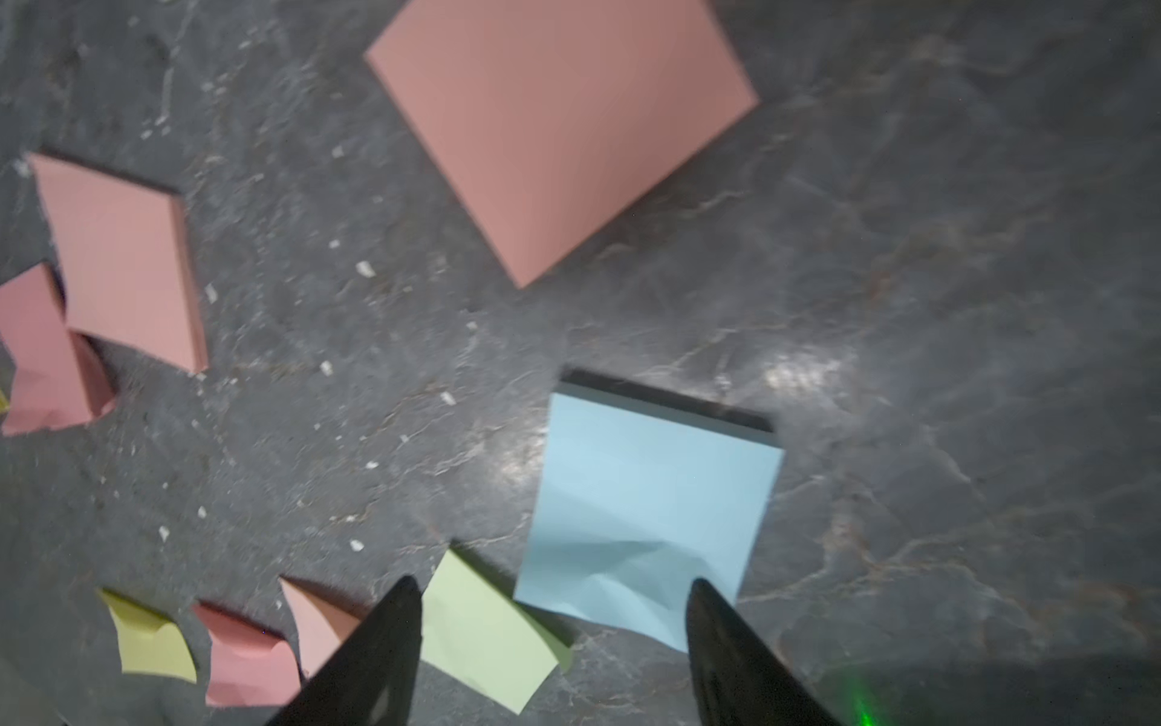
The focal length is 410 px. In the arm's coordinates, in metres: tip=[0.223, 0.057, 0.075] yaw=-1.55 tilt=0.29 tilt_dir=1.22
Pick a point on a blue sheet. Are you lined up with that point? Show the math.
Blue sheet: at (659, 480)
Spot straight below the gripper: (606, 450)
Gap right in the image ≈ 0.020 m
Gap up in the image ≈ -0.007 m
Image right, in the arm's axes = (cos(yaw), sin(yaw)) = (cos(-1.55), sin(-1.55)) = (0.021, -1.000)
Image up, in the arm's axes = (-sin(yaw), cos(yaw)) = (1.000, 0.021)
Move = gap right × image right + gap up × image up = 0.020 × (0.021, -1.000) + (-0.007) × (1.000, 0.021) = (-0.007, -0.020) m
New position = tip + move = (0.223, 0.057) + (-0.007, -0.020) = (0.216, 0.037) m
Length of the move = √((-0.007)² + (-0.020)²) = 0.021 m
Lined up (within 0.02 m)? 0.021 ≥ 0.02, so no
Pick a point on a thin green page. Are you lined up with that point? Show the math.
Thin green page: at (485, 641)
Spot straight below the gripper: (606, 450)
Gap right in the image ≈ -0.061 m
Gap up in the image ≈ -0.124 m
Image right, in the arm's axes = (cos(yaw), sin(yaw)) = (cos(-1.55), sin(-1.55)) = (0.021, -1.000)
Image up, in the arm's axes = (-sin(yaw), cos(yaw)) = (1.000, 0.021)
Move = gap right × image right + gap up × image up = -0.061 × (0.021, -1.000) + (-0.124) × (1.000, 0.021) = (-0.125, 0.058) m
New position = tip + move = (0.223, 0.057) + (-0.125, 0.058) = (0.098, 0.115) m
Length of the move = √((-0.125)² + 0.058²) = 0.138 m
Lined up (within 0.02 m)? 0.138 ≥ 0.02, so no
